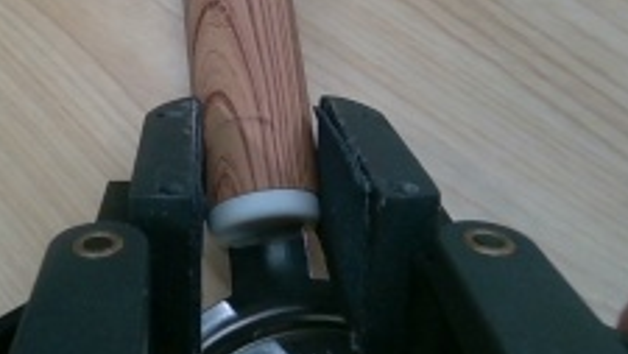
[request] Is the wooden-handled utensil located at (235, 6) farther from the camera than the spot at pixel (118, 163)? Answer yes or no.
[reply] No.
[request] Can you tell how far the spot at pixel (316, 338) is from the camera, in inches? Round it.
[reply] It's 3in away.
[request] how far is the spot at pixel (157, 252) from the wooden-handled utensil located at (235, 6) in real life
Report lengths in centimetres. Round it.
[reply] 5cm
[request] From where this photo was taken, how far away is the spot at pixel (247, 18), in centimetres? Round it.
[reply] It's roughly 10cm from the lens.
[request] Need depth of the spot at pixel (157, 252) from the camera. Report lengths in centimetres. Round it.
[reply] The camera is 8cm from the spot at pixel (157, 252).
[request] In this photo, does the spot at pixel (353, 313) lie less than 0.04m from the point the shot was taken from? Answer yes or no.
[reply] No.
